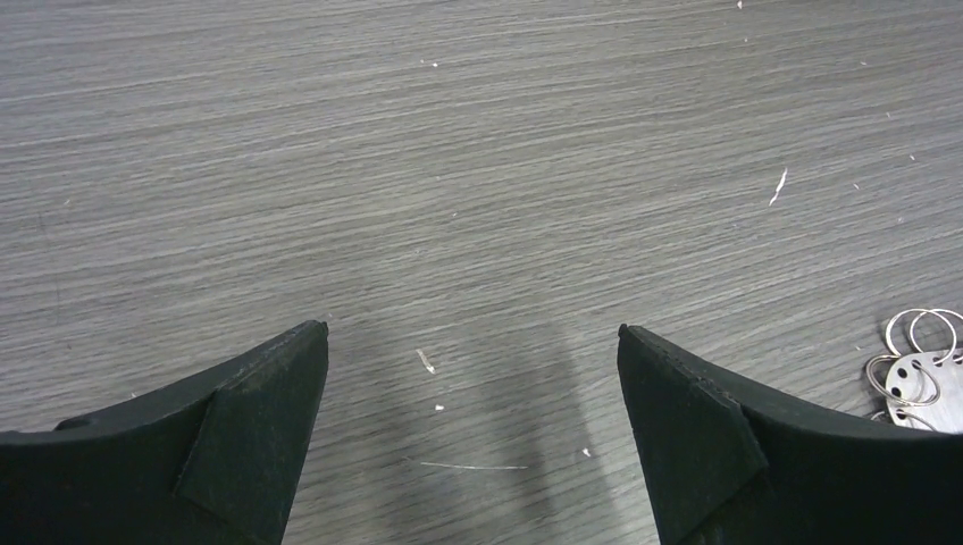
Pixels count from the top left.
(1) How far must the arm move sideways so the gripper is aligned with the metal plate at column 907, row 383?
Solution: right: 17.7 centimeters
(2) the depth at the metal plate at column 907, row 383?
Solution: 19.8 centimeters
